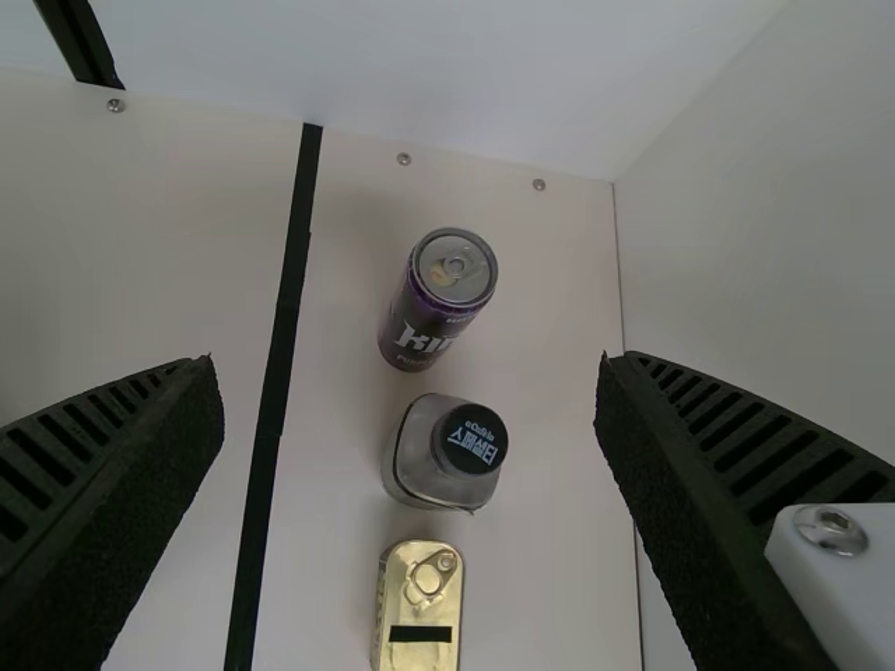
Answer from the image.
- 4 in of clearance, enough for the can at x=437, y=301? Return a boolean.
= True
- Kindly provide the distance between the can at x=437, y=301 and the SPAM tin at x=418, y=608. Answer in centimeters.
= 21.0
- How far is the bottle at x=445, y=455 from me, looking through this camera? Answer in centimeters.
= 28.7
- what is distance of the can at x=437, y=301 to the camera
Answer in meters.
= 0.332
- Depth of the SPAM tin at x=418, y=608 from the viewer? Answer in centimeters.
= 37.0
